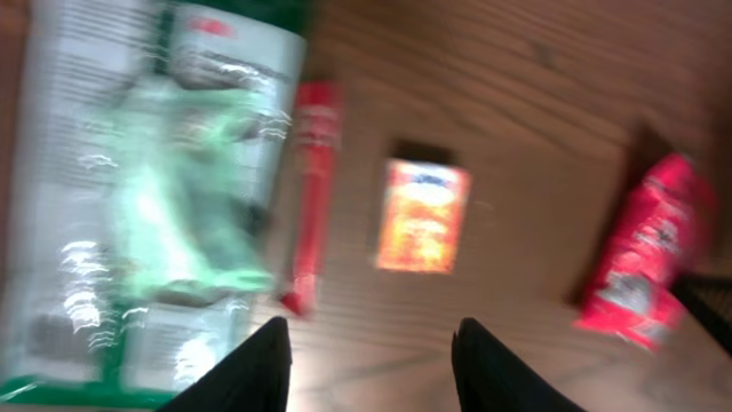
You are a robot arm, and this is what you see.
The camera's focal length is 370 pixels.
With the gripper as reference, the orange box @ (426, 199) sits to the right.
With the gripper as reference, the green plastic glove pack @ (153, 132) sits to the left.
The axial distance from the jaws to the orange box is 0.156 meters.
Aligning the fingers with the green plastic glove pack @ (153, 132), as seen in the wrist camera, takes a vertical move of 0.025 meters up.
